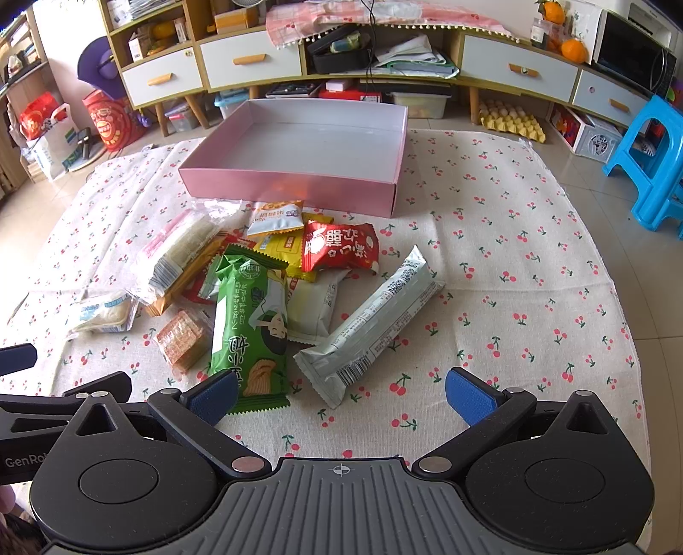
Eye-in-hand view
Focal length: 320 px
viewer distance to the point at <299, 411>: 21.6 cm
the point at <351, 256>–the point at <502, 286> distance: 14.2 cm
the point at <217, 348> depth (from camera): 19.5 cm
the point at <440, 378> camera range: 22.6 cm
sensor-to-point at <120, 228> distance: 33.9 cm
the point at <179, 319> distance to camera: 23.4 cm
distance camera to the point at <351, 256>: 25.6 cm
